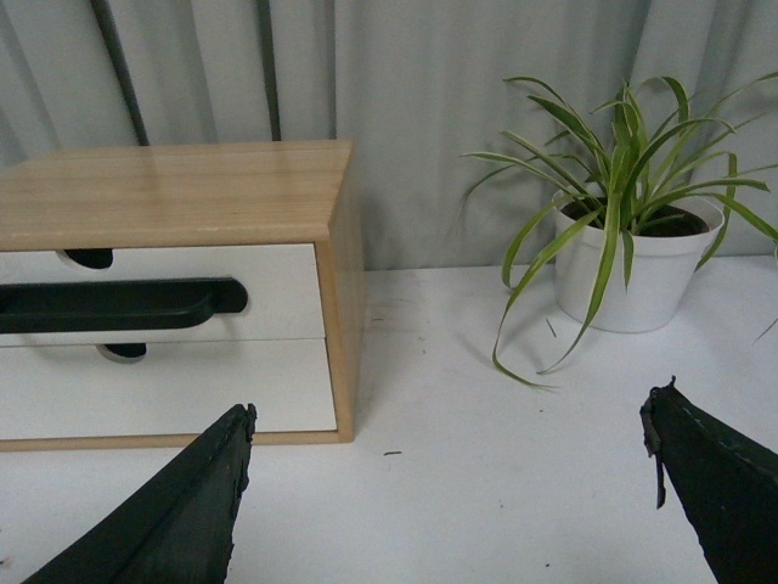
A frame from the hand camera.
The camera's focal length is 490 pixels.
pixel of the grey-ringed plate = no grey-ringed plate in this image
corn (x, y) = not in frame
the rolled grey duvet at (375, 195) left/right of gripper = no rolled grey duvet in view
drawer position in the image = (280, 285)
